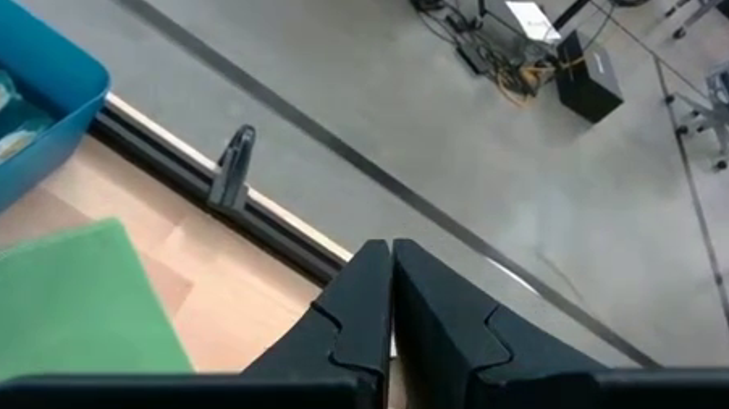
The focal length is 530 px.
nearer to lens (the spot at column 429, row 207 / the spot at column 185, row 277)	the spot at column 185, row 277
farthest of the spot at column 353, row 341 and the spot at column 708, row 59	the spot at column 708, row 59
camera-to-spot at column 490, row 204 distance	2.11m
farther target (the spot at column 427, row 204, the spot at column 322, row 345)	the spot at column 427, row 204
the spot at column 490, row 204 → the spot at column 353, row 341 length	2.10m
measured distance the spot at column 427, row 204 to the spot at column 185, row 277	1.59m
